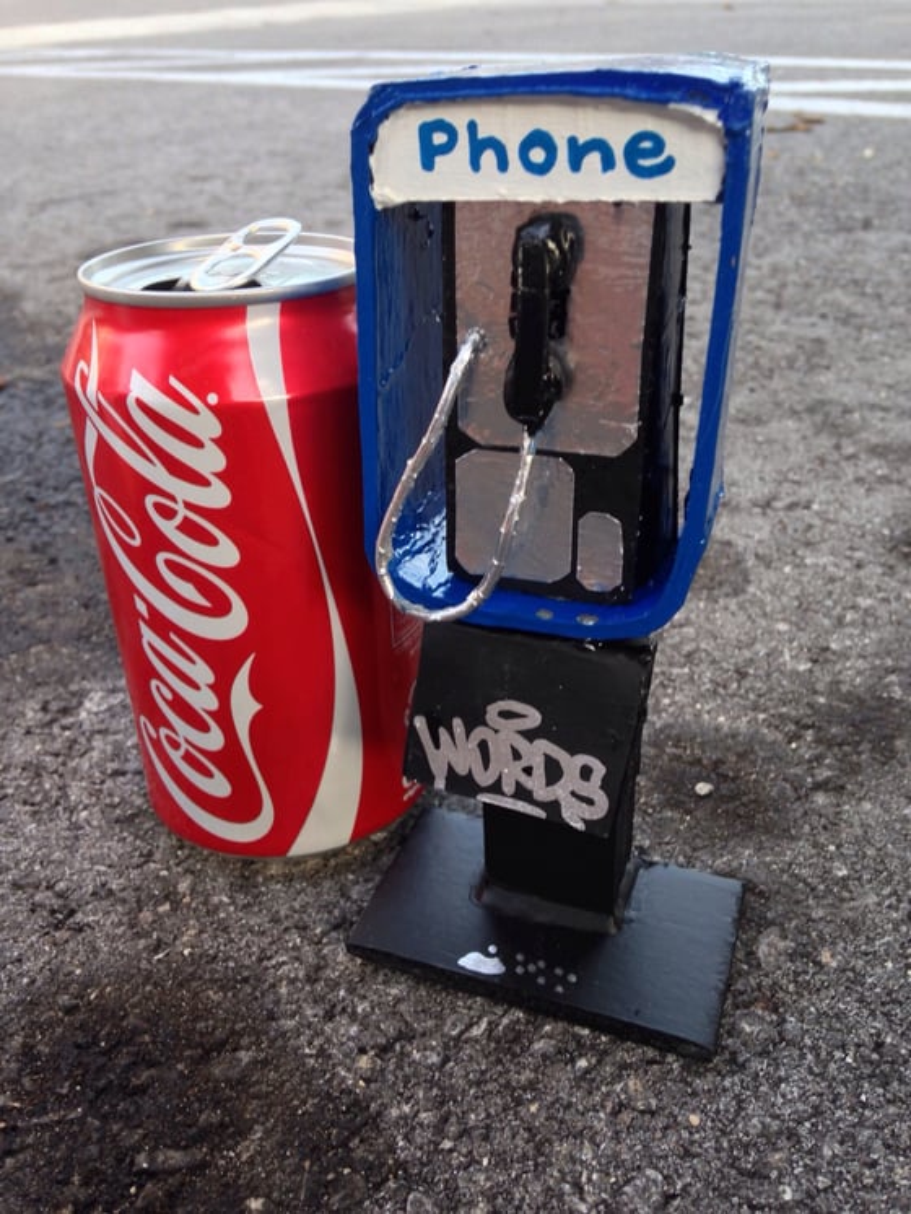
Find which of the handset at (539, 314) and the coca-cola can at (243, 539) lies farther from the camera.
It's the coca-cola can.
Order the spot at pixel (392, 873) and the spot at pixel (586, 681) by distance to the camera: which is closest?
Pretty sure it's the spot at pixel (586, 681).
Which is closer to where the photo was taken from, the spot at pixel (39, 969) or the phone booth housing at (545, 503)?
The closer one is the phone booth housing at (545, 503).
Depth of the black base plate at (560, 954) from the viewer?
The camera is 34.1 cm from the black base plate at (560, 954).
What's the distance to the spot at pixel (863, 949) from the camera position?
I'd estimate 34.2 cm.
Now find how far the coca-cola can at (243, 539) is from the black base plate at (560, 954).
Estimated: 10.5 cm.
